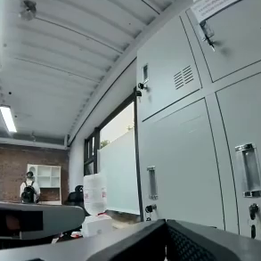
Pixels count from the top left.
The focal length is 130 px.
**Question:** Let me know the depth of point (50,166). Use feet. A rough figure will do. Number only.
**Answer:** 14

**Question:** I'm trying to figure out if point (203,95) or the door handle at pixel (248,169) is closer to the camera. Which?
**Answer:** door handle at pixel (248,169)

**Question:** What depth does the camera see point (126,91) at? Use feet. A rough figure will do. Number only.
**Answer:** 7

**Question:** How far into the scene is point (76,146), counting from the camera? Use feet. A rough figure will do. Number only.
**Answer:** 13

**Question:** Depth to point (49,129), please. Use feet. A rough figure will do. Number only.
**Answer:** 14

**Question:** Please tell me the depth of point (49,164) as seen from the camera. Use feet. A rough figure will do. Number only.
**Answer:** 14

